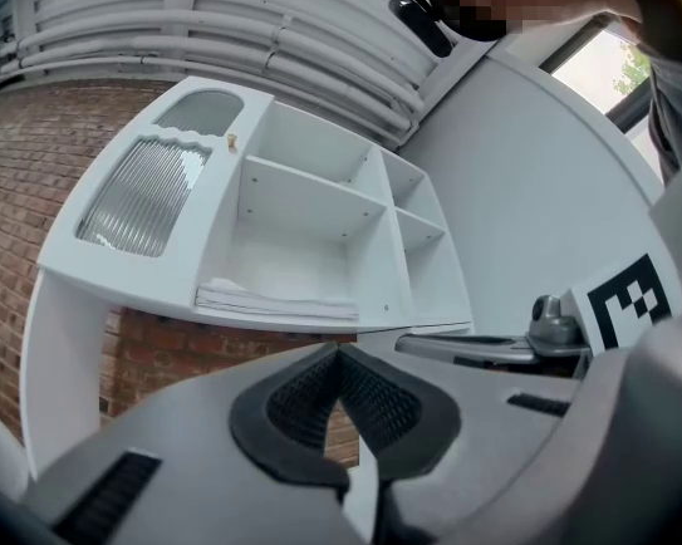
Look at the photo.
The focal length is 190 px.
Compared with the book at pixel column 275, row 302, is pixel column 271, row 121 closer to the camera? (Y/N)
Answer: N
